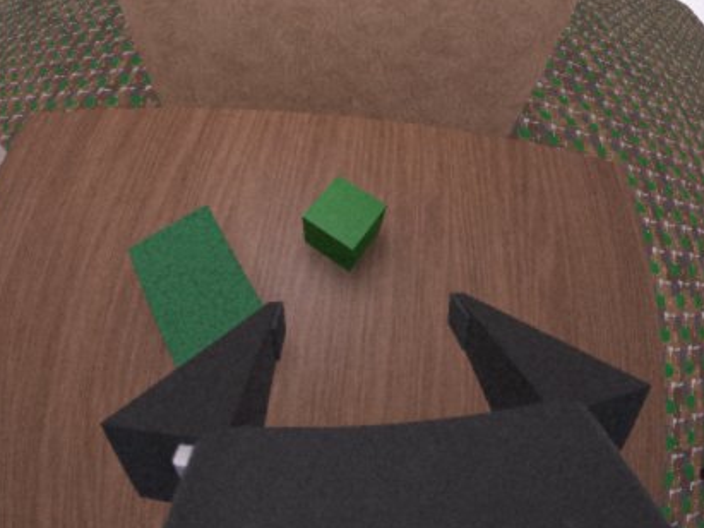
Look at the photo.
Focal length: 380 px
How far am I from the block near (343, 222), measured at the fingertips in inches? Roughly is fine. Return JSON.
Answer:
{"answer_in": 5}
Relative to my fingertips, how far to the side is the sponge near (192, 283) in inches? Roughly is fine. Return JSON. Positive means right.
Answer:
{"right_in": -4}
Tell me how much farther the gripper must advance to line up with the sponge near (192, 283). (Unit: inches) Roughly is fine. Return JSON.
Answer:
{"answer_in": 4}
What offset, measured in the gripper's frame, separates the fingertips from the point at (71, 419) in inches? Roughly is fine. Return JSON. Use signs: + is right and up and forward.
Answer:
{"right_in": -9, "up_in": -6, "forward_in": 2}
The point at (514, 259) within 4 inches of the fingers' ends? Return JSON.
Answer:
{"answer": false}
